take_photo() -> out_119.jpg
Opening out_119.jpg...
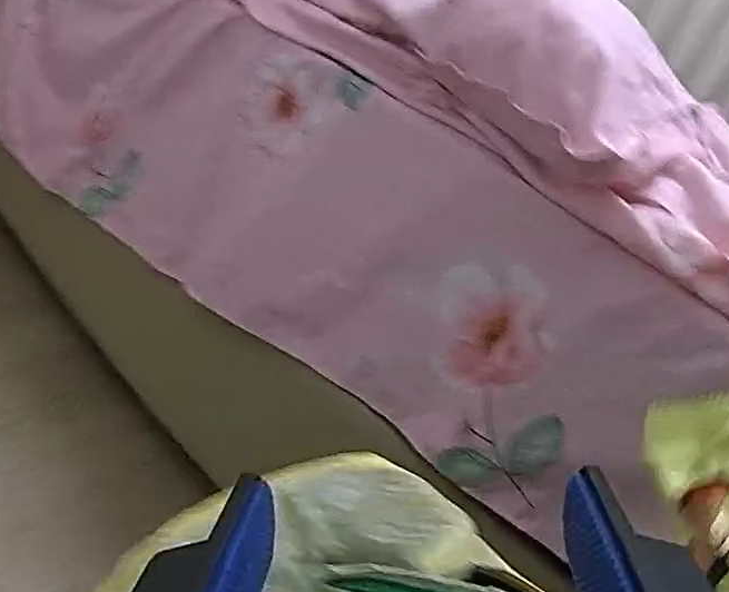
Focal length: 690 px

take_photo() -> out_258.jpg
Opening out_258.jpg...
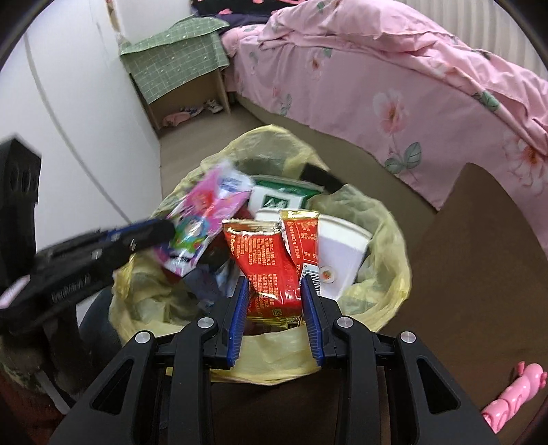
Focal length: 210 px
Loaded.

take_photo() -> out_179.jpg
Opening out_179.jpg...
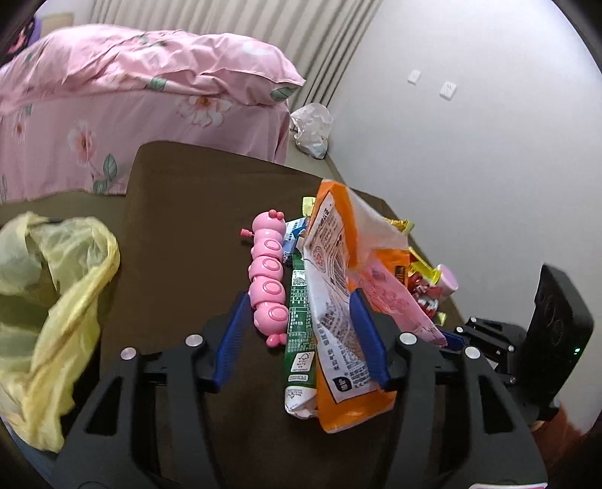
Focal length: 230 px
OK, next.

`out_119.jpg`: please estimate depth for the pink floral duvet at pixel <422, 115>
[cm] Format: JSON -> {"answer_cm": 58}
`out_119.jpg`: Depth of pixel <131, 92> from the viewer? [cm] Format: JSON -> {"answer_cm": 79}
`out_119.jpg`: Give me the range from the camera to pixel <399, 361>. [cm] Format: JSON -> {"answer_cm": 63}
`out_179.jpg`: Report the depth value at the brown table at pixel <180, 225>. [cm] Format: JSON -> {"answer_cm": 22}
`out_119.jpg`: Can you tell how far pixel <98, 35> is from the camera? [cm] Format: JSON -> {"answer_cm": 82}
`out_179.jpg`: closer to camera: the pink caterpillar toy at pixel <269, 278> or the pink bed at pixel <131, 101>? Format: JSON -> {"answer": "pink caterpillar toy"}
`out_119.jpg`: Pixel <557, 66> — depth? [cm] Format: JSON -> {"answer_cm": 47}
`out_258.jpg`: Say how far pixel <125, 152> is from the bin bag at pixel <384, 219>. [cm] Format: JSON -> {"answer_cm": 86}
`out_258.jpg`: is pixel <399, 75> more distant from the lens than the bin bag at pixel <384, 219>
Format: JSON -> {"answer": true}
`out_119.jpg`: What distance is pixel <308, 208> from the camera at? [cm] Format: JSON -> {"answer_cm": 66}
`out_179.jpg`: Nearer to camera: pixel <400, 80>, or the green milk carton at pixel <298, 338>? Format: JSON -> {"answer": "green milk carton at pixel <298, 338>"}
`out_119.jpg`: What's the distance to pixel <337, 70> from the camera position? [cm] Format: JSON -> {"answer_cm": 63}
